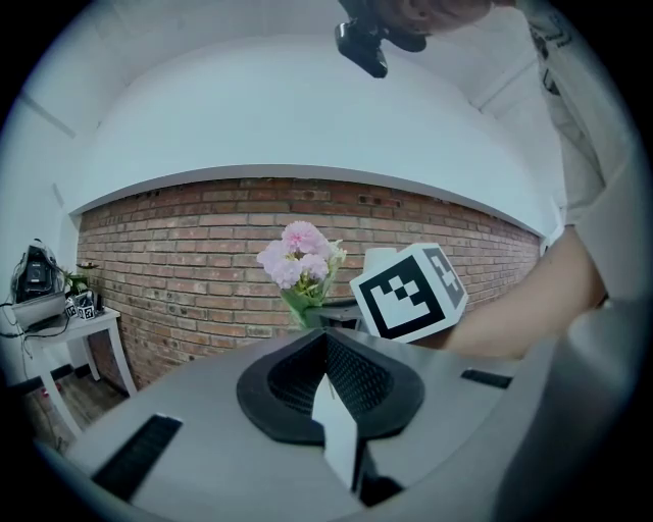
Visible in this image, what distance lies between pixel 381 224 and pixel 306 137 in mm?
486

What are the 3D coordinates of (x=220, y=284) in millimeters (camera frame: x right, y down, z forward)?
(-431, 115, 564)

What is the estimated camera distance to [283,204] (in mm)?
622

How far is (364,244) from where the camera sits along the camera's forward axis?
0.660 metres

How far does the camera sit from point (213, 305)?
21.76 inches

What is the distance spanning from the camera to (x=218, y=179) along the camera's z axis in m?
0.586

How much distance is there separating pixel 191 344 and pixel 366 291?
84.8 cm

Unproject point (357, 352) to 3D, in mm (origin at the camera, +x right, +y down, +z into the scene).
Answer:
(17, 50, 73)

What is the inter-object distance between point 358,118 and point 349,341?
2.651 ft

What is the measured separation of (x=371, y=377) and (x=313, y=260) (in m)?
0.160

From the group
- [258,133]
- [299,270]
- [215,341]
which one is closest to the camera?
[299,270]

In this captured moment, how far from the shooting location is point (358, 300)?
122mm

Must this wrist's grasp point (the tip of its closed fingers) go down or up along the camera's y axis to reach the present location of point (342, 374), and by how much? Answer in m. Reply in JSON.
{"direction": "down", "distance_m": 0.020}

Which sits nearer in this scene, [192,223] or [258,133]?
[258,133]

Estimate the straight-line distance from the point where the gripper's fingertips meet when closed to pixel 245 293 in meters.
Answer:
0.579

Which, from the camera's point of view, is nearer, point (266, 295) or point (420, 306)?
point (420, 306)

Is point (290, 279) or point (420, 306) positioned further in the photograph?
point (290, 279)

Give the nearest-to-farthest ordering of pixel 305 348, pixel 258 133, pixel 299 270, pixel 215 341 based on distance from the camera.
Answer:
1. pixel 305 348
2. pixel 299 270
3. pixel 258 133
4. pixel 215 341

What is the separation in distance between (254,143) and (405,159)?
2.027ft

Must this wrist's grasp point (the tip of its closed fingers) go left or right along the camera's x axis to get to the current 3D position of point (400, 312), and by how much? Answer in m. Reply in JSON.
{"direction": "right", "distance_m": 0.045}

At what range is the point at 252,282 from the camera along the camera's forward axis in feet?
1.916

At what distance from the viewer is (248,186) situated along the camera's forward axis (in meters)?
0.605

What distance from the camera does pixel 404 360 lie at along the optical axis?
0.063m

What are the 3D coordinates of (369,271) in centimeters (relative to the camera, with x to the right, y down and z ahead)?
(3.5, 1.1, 11.8)

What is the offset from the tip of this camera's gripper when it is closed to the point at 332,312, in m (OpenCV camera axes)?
(0.000, 0.009, 0.058)

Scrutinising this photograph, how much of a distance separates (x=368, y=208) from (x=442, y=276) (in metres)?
0.640

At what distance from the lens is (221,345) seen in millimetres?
543
